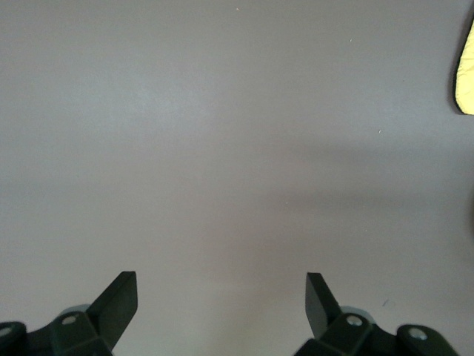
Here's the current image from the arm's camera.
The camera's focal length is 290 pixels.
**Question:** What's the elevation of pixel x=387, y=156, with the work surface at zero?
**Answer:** 0.0 centimeters

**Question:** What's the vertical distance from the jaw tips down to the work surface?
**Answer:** 43.0 centimeters

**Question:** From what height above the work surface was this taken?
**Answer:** 57.8 centimeters

